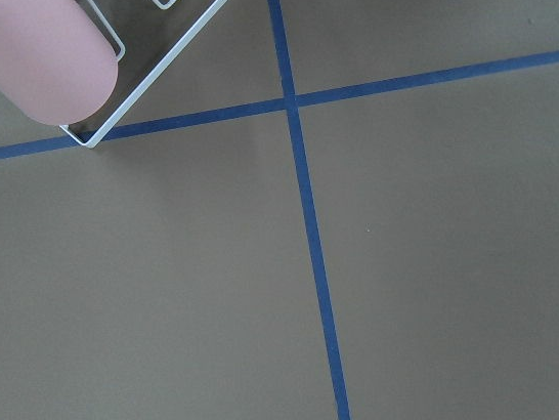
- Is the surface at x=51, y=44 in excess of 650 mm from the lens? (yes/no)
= No.
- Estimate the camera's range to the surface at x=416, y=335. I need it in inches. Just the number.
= 15.5
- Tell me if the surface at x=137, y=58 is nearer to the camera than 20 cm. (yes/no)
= No.
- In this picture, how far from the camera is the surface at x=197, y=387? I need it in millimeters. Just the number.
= 390
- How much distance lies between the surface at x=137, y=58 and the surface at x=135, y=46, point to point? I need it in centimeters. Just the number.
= 1.0
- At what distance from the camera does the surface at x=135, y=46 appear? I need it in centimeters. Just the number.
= 39.7
